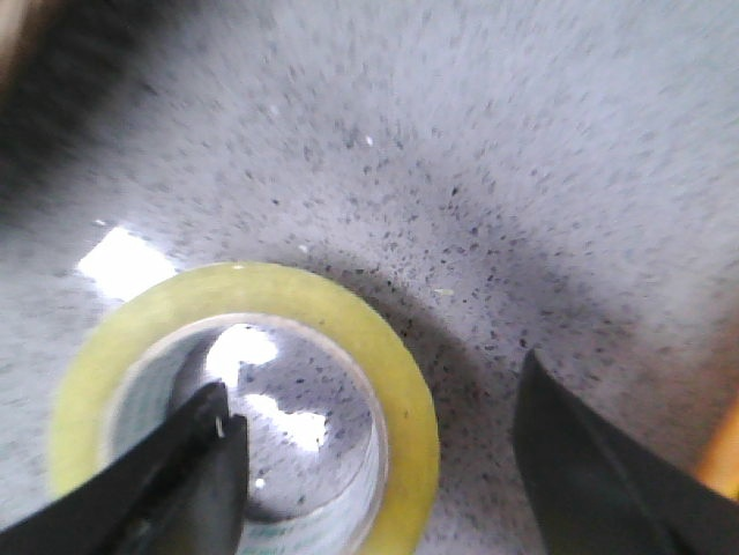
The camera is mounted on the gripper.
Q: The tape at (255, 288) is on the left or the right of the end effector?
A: left
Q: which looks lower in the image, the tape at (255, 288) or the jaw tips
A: the jaw tips
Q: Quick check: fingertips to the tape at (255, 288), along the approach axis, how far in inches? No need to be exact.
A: 2 inches
